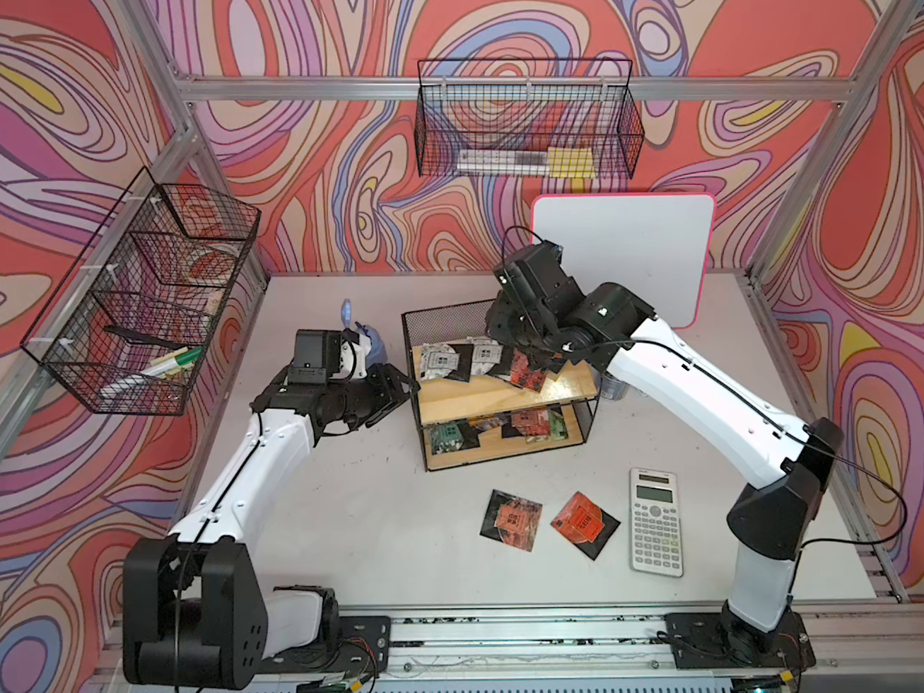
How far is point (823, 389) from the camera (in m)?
1.030
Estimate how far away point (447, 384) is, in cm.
83.6
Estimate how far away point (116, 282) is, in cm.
73.2
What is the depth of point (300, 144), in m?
1.009
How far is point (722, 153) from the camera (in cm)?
103.0
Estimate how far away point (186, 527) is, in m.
0.440
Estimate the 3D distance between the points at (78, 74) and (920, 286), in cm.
126.0
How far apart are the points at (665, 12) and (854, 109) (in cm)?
38.9
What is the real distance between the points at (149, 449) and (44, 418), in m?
0.208
